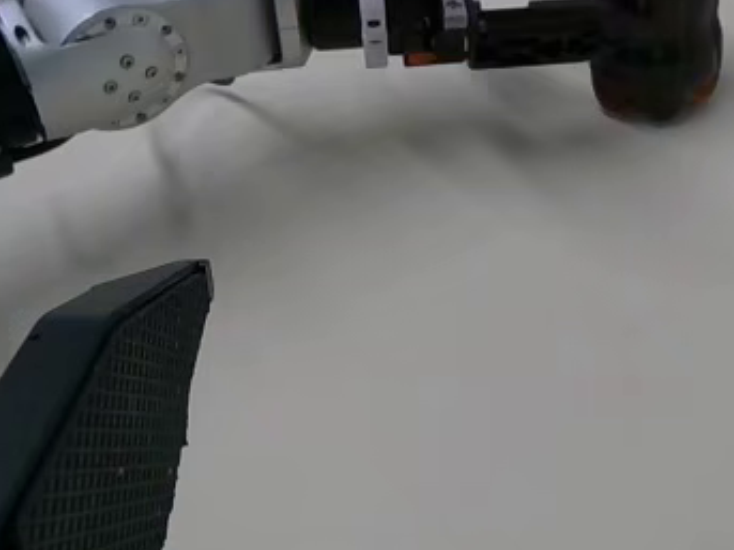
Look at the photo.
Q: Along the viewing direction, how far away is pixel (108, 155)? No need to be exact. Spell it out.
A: Forty-seven centimetres.
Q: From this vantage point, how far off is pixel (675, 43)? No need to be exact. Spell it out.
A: Thirty-four centimetres.
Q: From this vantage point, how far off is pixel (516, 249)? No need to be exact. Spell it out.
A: Thirty-five centimetres.
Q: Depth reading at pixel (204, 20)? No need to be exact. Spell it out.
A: Thirty-four centimetres.
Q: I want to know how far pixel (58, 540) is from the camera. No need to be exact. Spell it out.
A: Six centimetres.
